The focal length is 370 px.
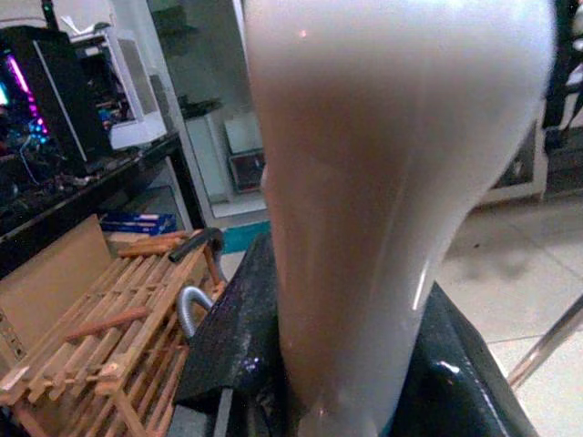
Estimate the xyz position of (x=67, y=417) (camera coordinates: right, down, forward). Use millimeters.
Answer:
(-479, 422, 778)

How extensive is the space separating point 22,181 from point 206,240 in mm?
497

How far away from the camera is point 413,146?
0.044 meters

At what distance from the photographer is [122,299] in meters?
0.835

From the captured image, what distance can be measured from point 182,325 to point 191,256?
0.675 feet

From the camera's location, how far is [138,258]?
1.006 m

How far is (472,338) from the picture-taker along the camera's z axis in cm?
6.1

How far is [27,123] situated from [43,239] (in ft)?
1.270

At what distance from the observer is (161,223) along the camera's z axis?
1231mm

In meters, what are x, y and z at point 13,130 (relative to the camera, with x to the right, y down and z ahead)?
(-0.767, -0.238, 1.004)

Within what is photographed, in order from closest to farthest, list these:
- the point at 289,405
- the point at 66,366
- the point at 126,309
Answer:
the point at 289,405 < the point at 66,366 < the point at 126,309

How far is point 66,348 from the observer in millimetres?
716

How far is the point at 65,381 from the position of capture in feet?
2.107

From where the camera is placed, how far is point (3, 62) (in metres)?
0.939

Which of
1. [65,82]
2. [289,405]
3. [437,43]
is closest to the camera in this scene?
[437,43]

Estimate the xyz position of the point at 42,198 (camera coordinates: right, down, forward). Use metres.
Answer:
(-0.616, -0.046, 0.901)

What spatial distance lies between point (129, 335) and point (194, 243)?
32.9 centimetres

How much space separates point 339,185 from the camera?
0.156 ft

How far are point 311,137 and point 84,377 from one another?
75.0cm

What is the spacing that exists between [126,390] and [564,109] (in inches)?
47.94

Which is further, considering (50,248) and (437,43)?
(50,248)

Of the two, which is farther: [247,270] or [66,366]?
[66,366]

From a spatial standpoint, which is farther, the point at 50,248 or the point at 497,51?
the point at 50,248
